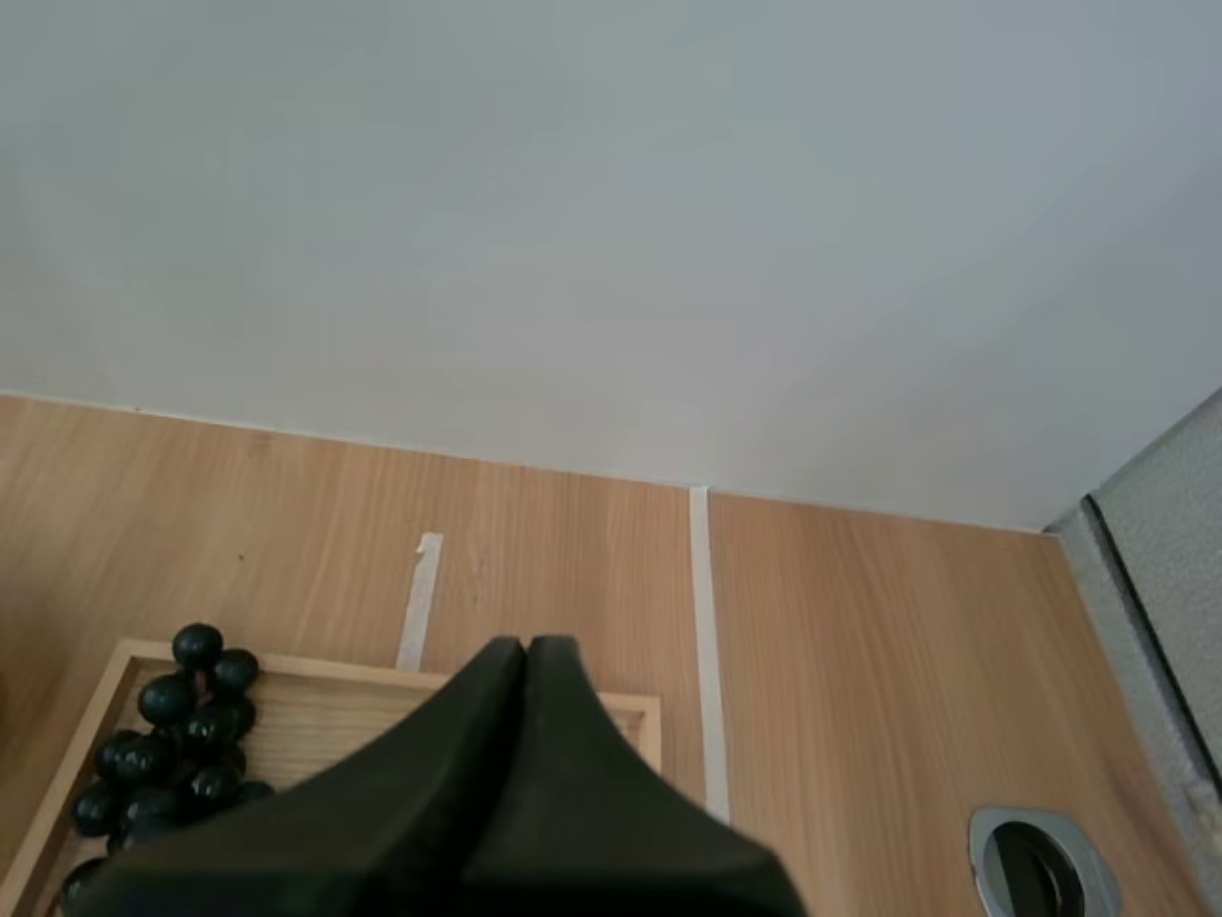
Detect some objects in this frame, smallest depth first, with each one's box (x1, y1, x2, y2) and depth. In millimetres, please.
dark grape bunch: [59, 623, 275, 915], 305 mm
wooden tray: [0, 640, 661, 917], 354 mm

